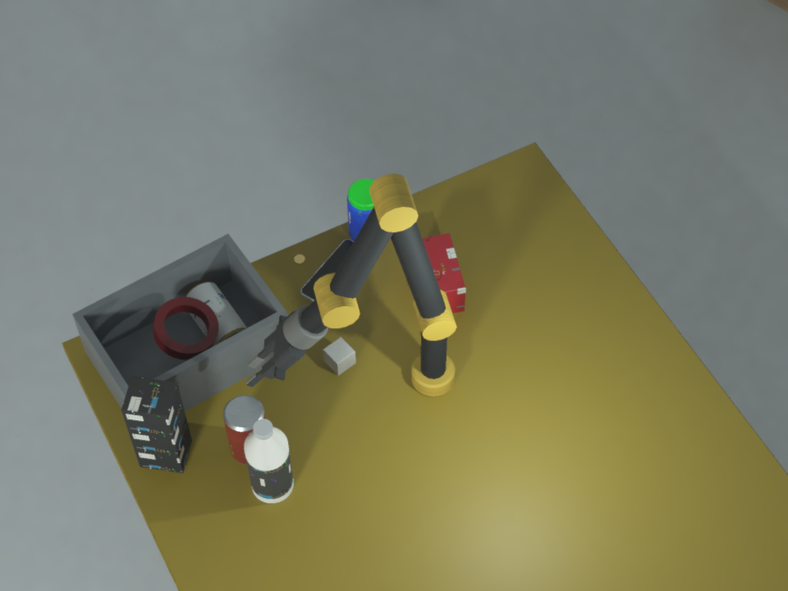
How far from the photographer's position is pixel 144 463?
239.3 centimetres

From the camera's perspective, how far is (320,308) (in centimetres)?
213.4

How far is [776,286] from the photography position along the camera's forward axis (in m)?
3.508

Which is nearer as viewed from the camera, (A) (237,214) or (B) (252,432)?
(B) (252,432)

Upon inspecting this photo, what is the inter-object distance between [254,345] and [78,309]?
1.169 metres

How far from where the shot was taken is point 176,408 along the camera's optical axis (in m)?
2.297

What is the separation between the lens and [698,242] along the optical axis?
3.583 meters

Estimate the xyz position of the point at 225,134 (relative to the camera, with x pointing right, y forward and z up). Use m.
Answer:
(-0.438, 3.791, 0.419)

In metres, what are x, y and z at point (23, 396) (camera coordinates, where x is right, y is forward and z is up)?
(-0.852, 3.354, -0.233)

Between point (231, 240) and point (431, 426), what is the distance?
47.2 cm

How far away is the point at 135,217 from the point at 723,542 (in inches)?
73.10

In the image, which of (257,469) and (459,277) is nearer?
(257,469)

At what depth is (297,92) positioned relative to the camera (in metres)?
3.870

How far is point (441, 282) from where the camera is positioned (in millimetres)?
2522

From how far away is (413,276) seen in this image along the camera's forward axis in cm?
219.4

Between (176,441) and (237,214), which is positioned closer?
(176,441)

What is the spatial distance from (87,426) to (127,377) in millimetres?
856
